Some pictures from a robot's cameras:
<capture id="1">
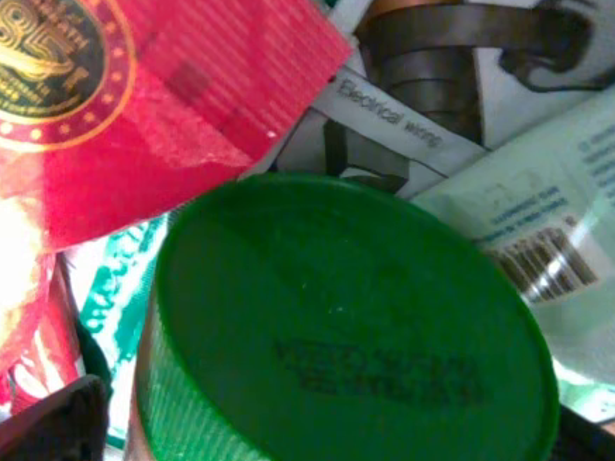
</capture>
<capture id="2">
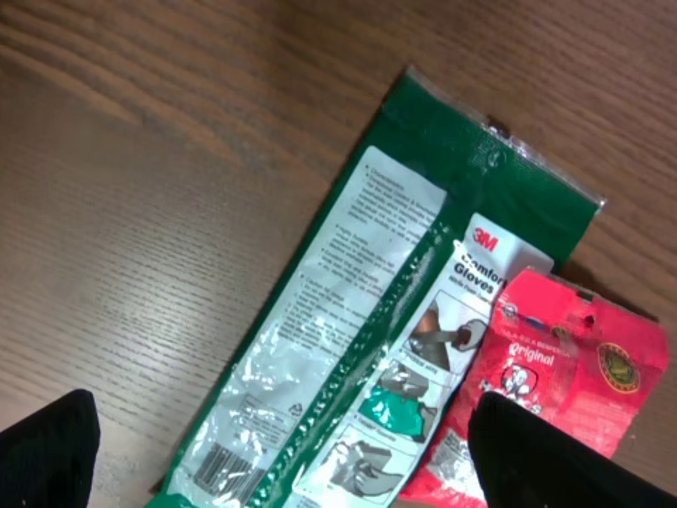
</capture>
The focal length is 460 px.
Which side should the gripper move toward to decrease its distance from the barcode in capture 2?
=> Left
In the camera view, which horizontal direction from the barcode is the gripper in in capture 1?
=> Left
